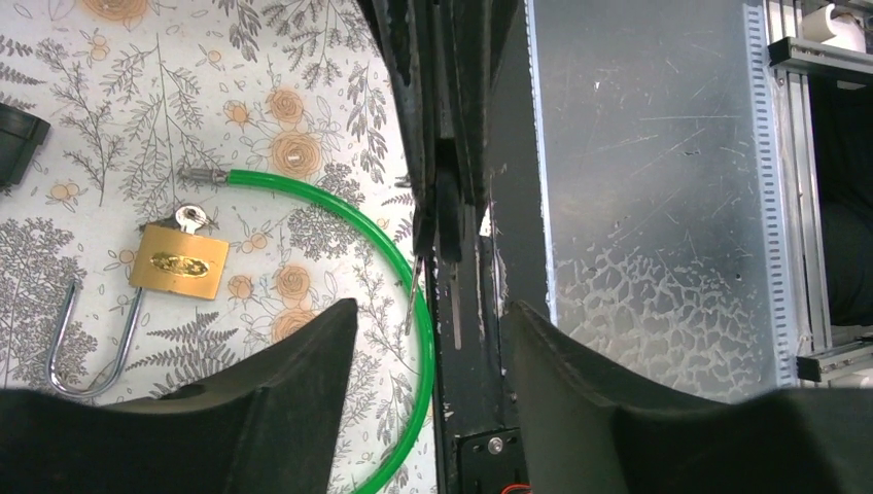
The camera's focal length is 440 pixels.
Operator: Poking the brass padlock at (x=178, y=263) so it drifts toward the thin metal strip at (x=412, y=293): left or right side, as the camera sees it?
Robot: left
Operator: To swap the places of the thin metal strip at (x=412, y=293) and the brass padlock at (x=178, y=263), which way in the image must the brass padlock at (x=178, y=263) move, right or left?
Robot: right
